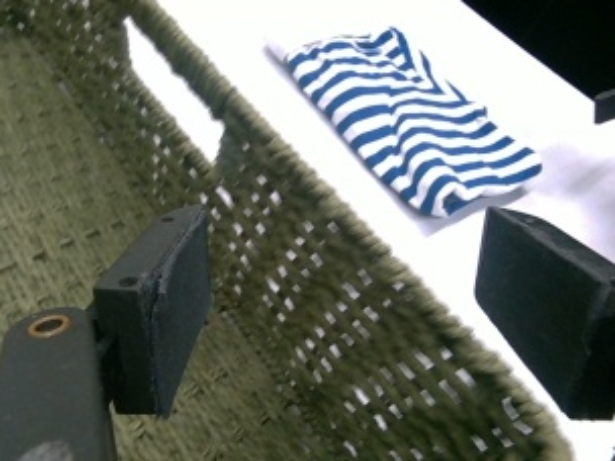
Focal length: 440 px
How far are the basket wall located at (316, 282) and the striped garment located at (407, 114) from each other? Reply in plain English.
From the basket wall located at (316, 282) to the striped garment located at (407, 114) it is 23.8 centimetres.

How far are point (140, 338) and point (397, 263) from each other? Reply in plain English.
From point (140, 338) to point (397, 263) it is 7.9 centimetres.

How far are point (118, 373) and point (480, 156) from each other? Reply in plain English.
From point (118, 373) to point (480, 156) it is 35.3 centimetres.

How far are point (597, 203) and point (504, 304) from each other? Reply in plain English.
From point (597, 203) to point (504, 304) it is 38.9 centimetres.

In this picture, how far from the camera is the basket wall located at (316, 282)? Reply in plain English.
In camera coordinates, the basket wall located at (316, 282) has a depth of 16.0 centimetres.

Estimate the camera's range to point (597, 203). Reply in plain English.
From where the picture was taken, point (597, 203) is about 40.9 centimetres away.

